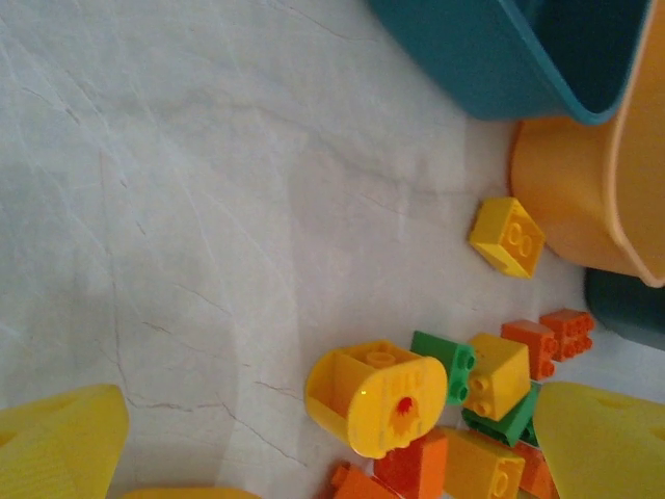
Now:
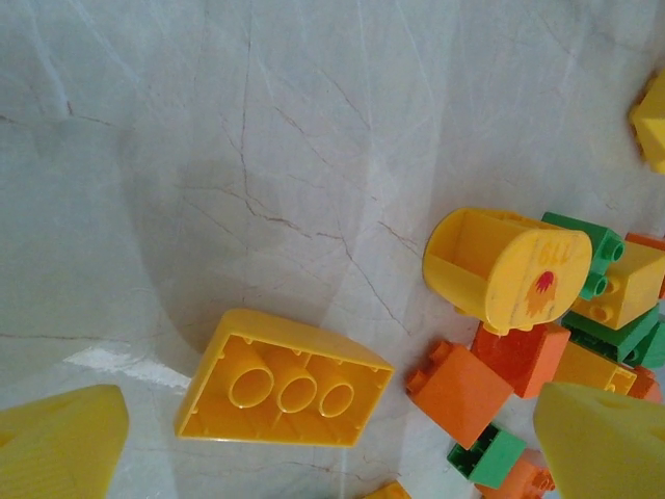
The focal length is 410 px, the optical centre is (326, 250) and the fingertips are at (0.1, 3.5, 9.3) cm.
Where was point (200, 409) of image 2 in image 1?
out of view
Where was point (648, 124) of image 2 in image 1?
[483, 247]
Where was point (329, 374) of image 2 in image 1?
out of view
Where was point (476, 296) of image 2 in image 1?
[342, 435]
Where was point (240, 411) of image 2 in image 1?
out of view
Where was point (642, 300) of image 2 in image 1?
[514, 390]
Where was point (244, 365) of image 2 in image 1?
out of view
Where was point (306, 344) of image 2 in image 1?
out of view
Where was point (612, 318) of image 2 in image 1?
[491, 411]
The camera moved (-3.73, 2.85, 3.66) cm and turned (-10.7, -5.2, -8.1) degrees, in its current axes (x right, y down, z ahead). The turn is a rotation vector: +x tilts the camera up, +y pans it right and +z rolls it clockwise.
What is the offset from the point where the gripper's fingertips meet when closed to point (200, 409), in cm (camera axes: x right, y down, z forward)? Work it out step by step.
In image 1: out of view, so can't triangulate
Depth ≈ 10.8 cm
Right of the camera = (x - centre x) · depth / focal length = (200 - 326) · 10.8 / 410 = -3.3 cm
Down from the camera = (y - centre y) · depth / focal length = (409 - 250) · 10.8 / 410 = 4.2 cm
Offset = (right, down, depth) - fingertips = (-3.3, 4.2, 10.8) - (0.1, 3.5, 9.3) = (-3.4, 0.7, 1.5) cm
Between the fingers? maybe
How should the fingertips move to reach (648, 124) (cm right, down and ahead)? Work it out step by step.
In image 1: (483, 247)
Lens distortion: small
With the camera's turn undone = (483, 247) rotated by (10.7, 5.2, 8.1) degrees = (534, 194)
Disparity in x = 534 - 648 = -114 px
Pixels from centre = 534 - 326 = 208 px
Depth = (focal length · move right - pixels from centre · move ahead) / disparity = (410 · (-3.73) - 208 · 3.66) / (-114) = (-1529.3 - 761.28) / (-114) = -2290.58 / (-114) = 20.1 cm
Right of the camera ≈ 16.1 cm
Down from the camera ≈ -6.3 cm
Offset = (right, down, depth) - fingertips = (16.1, -6.3, 20.1) - (0.1, 3.5, 9.3) = (16.0, -9.8, 10.8) cm
Between the fingers? no
